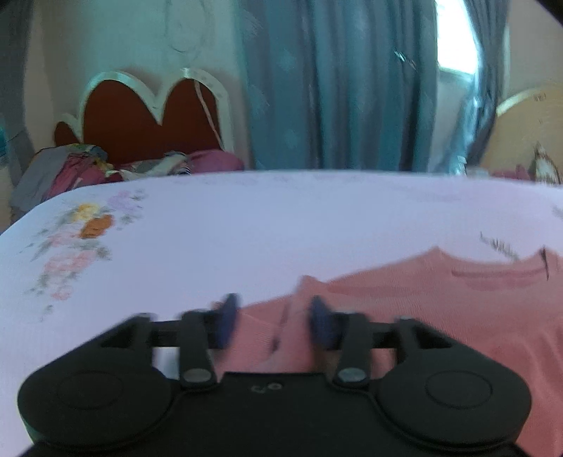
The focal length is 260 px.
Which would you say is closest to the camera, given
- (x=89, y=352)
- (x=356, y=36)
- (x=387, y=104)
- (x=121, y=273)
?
(x=89, y=352)

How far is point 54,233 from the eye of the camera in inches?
11.44

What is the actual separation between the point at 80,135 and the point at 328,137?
1.479 meters

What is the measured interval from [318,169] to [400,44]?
2.257 feet

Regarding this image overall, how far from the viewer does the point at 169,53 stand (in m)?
0.945

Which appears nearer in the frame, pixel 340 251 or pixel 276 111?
pixel 340 251

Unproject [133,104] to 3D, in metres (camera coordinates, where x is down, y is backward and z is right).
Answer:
(-0.699, -1.078, -0.740)

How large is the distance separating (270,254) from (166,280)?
10.3 cm

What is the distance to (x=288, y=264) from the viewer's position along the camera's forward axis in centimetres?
24.1

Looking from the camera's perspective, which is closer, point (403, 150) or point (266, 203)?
point (266, 203)

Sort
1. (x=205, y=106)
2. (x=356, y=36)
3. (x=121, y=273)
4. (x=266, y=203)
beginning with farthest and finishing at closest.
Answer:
1. (x=205, y=106)
2. (x=356, y=36)
3. (x=266, y=203)
4. (x=121, y=273)

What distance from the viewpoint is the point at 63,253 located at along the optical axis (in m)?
0.251

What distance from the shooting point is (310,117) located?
1006 millimetres

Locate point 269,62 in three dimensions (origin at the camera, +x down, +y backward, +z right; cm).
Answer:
(-71.3, -88.3, -3.1)

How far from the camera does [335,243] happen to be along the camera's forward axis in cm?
26.0

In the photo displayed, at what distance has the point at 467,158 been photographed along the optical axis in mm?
909

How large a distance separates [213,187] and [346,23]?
0.935 meters

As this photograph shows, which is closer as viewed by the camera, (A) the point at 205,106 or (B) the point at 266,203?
(B) the point at 266,203

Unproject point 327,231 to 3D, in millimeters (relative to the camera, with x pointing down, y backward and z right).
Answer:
(-8, -277, 54)

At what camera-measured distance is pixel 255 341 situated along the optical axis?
0.467 feet

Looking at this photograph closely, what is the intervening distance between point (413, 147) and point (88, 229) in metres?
1.167

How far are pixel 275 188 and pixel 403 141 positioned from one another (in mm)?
894

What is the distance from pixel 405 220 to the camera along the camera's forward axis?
0.276 meters
